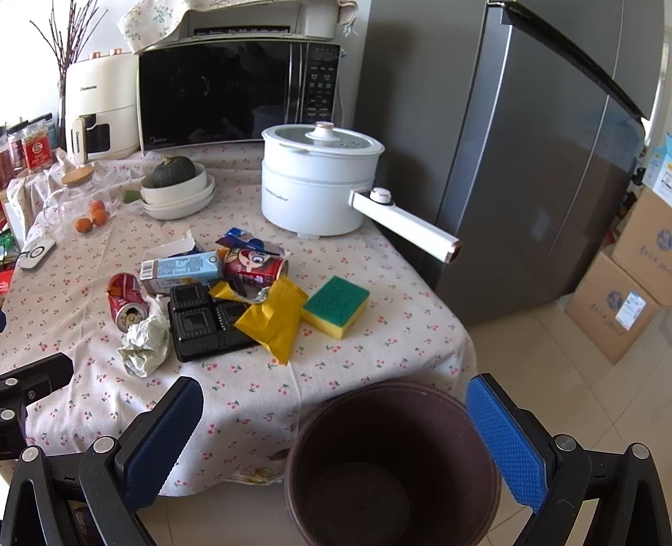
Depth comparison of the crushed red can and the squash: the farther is the squash.
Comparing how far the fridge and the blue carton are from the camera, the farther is the fridge.
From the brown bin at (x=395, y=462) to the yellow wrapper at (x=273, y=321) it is 37 centimetres.
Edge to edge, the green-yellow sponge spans 7 centimetres.
